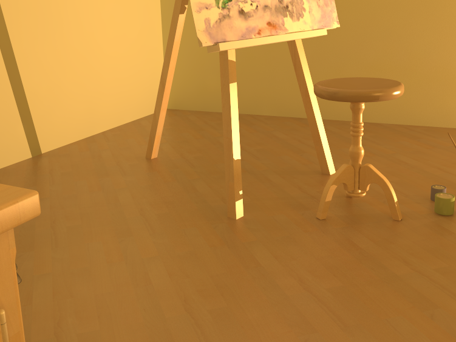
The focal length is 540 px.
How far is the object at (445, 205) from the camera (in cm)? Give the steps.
Edges: (444, 193), (444, 215)
Actual size ≈ 9.2 cm
Apparent size = 215 - 193 = 22 px
Depth = focal length × actual size / apparent size = 540 × 9.2 / 22 = 225.8 cm
